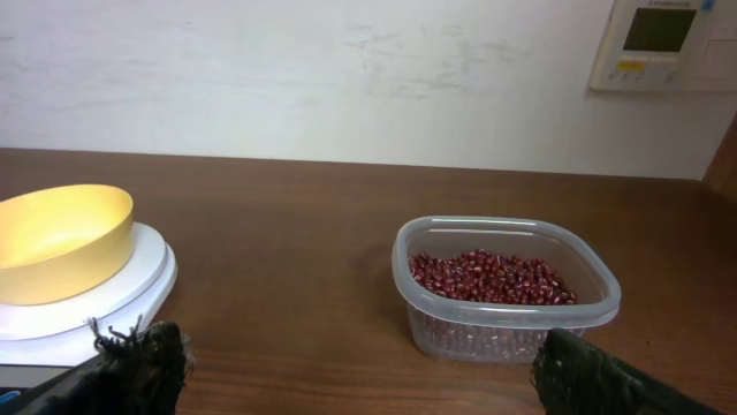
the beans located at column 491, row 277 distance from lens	32 centimeters
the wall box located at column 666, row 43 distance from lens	52 centimeters
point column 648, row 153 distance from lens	61 centimeters
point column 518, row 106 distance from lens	58 centimeters
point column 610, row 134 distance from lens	60 centimeters
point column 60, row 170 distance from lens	56 centimeters
